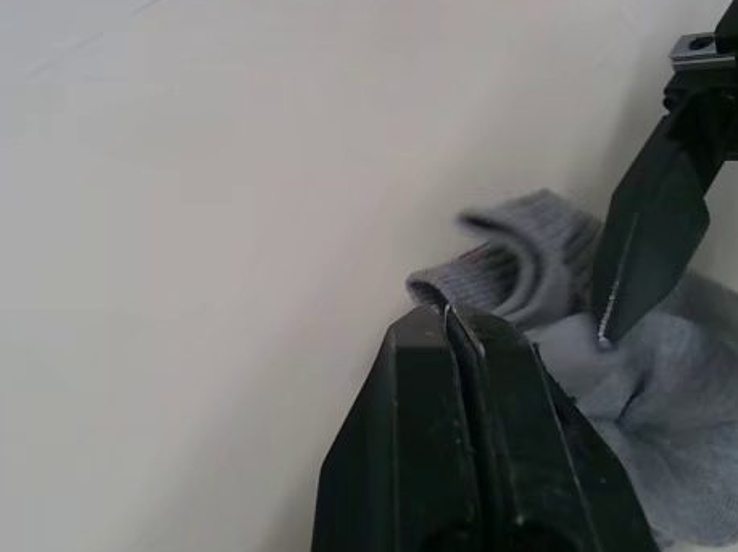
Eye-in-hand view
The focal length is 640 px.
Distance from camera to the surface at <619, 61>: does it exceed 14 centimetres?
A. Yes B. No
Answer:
A.
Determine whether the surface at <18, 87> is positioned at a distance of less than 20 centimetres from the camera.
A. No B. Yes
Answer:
A.
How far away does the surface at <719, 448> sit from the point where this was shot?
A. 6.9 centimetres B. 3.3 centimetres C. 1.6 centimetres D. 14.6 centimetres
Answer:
D.
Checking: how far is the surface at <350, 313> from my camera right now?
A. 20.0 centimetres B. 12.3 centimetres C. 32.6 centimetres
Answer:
A.
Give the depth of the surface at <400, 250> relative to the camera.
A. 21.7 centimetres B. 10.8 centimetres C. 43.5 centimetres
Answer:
A.
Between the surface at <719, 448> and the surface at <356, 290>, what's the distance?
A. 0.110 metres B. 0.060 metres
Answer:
A.
